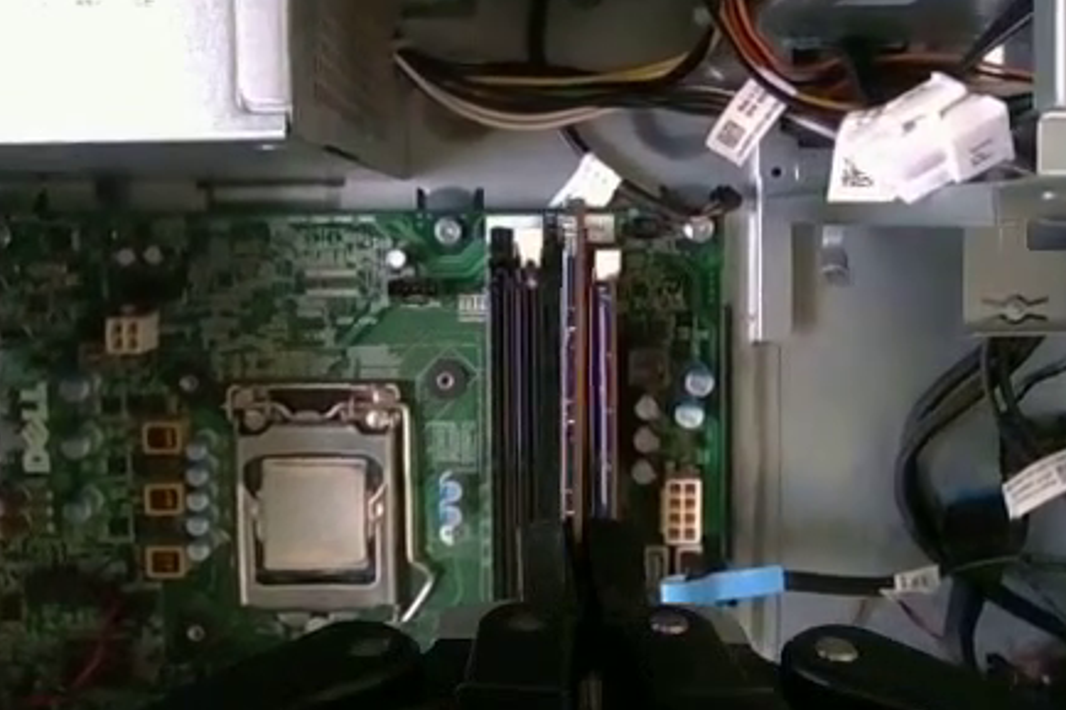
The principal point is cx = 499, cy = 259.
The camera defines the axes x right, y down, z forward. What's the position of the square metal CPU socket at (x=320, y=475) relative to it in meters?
[-0.052, 0.062, 0.279]
